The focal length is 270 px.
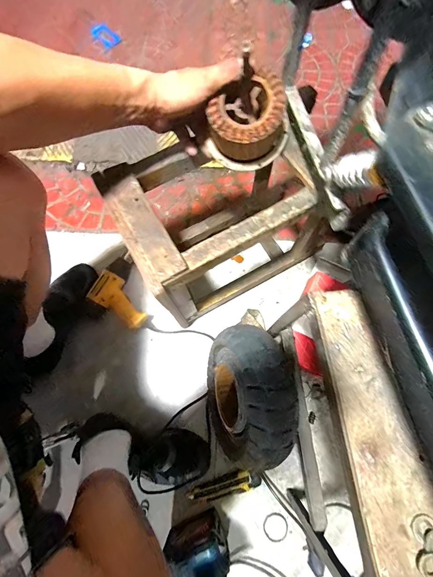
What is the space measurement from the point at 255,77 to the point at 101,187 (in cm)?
26.4

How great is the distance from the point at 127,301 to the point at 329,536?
67.2 cm

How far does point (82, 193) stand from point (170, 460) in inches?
29.54

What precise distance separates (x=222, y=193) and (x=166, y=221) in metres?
0.191

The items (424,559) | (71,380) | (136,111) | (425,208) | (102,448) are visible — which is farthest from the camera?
(71,380)

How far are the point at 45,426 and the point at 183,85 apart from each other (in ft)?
2.365

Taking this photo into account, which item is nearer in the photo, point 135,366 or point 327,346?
point 327,346

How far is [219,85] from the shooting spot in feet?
1.137

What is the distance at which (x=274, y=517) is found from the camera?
0.582 m

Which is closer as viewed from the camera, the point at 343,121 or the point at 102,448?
the point at 343,121

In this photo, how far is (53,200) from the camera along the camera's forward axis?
0.807m

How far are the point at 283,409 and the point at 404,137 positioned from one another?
1.171ft

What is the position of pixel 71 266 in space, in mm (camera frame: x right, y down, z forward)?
(-382, -59, 721)

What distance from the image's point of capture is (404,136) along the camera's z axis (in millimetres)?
215

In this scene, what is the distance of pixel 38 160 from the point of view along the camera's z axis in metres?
0.855

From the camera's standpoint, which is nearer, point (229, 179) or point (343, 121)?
point (343, 121)

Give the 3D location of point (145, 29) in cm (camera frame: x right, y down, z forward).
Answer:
(-28.3, -102.7, 108.4)

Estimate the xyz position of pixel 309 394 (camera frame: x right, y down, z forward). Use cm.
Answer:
(22.0, 25.0, 64.8)

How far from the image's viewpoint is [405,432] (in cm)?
29.0

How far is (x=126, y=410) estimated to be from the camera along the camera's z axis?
2.043 ft

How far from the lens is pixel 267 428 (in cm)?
40.4

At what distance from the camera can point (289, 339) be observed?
0.511m

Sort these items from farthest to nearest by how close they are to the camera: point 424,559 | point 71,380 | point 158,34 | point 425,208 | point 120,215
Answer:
1. point 158,34
2. point 71,380
3. point 120,215
4. point 424,559
5. point 425,208
